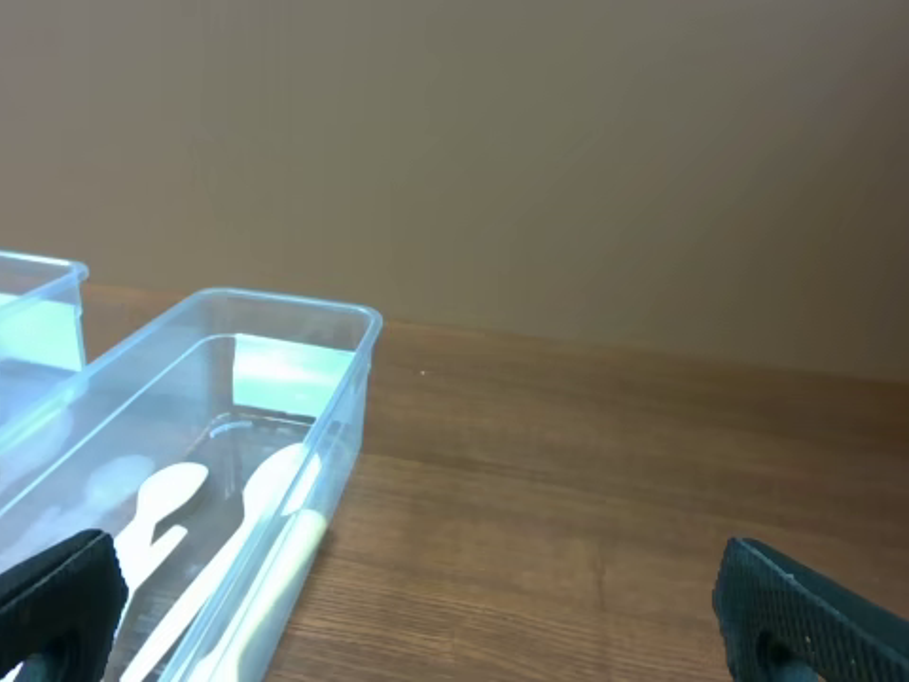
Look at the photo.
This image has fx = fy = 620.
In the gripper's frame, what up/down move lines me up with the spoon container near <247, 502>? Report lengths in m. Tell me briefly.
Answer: Move the gripper 0.169 m down.
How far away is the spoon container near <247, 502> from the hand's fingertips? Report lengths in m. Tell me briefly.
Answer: approx 0.295 m
